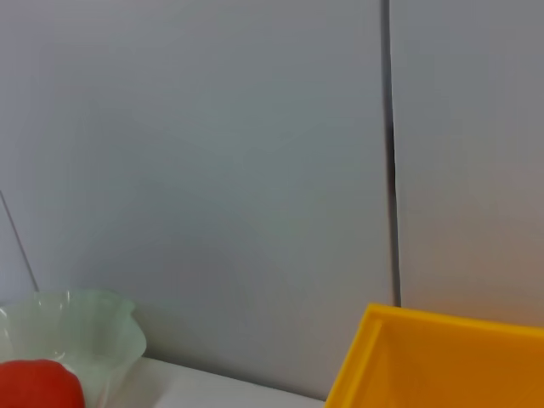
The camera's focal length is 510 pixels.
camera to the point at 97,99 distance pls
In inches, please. Somewhere near 16.0 in.
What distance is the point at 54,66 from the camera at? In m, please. About 0.411 m.
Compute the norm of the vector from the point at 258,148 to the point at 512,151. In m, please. 0.160 m or so.
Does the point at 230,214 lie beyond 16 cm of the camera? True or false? True
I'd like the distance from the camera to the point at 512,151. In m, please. 0.282 m from the camera.
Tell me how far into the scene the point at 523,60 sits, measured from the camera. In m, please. Somewhere near 0.261 m.
